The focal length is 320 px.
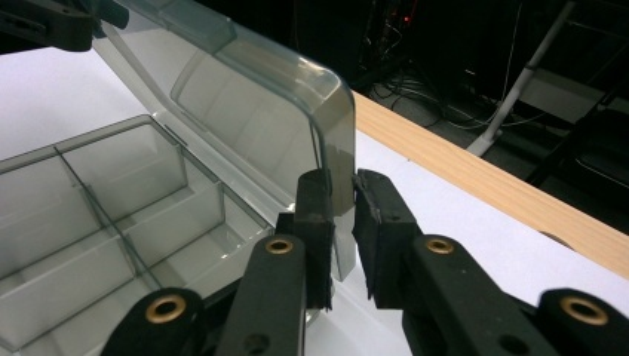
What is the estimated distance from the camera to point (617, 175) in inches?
30.08

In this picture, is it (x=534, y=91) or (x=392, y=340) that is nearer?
(x=392, y=340)

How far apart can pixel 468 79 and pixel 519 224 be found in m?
1.662

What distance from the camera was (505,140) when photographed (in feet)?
5.073

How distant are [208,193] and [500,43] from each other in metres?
1.659

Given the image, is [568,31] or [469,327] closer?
[469,327]

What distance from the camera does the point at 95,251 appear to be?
163mm

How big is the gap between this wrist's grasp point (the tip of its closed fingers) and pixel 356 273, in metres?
0.123

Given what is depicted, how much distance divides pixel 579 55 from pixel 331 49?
101.0cm

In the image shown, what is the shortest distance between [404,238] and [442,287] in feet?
0.067

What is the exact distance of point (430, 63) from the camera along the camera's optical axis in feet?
5.411

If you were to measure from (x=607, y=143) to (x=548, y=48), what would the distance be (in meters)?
0.537

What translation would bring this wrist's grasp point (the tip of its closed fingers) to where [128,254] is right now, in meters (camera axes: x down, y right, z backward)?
(0.037, -0.113, -0.068)

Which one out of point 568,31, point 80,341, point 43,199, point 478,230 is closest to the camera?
point 80,341

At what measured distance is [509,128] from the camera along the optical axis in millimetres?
1620

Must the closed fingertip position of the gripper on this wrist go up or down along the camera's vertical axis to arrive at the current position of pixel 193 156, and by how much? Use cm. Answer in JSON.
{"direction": "up", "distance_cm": 2.1}

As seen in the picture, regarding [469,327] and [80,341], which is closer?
[469,327]

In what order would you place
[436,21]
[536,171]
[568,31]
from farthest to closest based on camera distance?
[436,21] → [568,31] → [536,171]

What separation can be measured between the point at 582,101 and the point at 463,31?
0.547 metres

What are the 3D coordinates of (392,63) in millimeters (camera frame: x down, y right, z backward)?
(-624, 428, -1753)

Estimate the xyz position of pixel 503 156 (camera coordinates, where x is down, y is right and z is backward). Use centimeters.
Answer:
(-9.5, 85.8, -145.1)

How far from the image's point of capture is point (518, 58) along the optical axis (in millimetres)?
1420

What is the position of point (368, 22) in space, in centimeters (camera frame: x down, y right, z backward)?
(-67.5, 23.9, -140.3)

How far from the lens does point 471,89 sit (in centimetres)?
173.8

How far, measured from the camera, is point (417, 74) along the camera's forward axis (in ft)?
5.858

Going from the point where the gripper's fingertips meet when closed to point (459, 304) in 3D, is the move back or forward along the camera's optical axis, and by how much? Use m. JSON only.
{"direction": "back", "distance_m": 0.060}

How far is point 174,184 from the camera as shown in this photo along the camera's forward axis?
24.6cm
